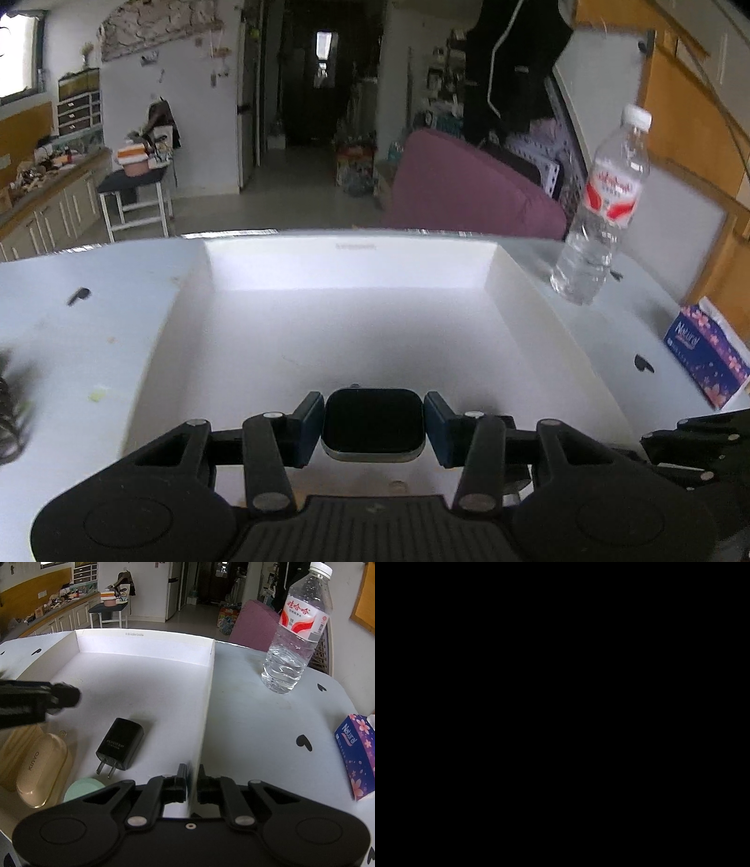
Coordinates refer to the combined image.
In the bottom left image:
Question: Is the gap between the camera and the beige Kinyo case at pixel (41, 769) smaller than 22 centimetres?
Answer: yes

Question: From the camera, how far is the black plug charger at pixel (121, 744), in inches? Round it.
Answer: 6 inches

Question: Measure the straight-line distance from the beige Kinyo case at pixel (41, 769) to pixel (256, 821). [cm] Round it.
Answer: 16 centimetres

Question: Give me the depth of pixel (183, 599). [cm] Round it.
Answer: 314 centimetres

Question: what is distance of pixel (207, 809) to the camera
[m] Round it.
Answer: 0.14 metres

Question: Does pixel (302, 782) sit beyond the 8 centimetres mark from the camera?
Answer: yes

